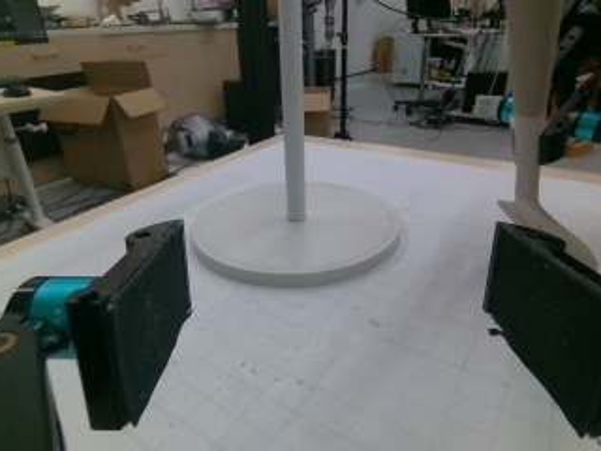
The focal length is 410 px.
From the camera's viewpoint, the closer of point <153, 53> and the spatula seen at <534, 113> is the spatula seen at <534, 113>.
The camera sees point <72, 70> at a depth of 2.4 m.
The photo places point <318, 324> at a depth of 0.3 m.
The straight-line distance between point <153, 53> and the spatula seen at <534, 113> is 3.0 m.
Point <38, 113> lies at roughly 2.2 m from the camera.
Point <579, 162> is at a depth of 2.5 m.
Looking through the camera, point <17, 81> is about 1.6 m away.
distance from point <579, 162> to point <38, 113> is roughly 3.1 m
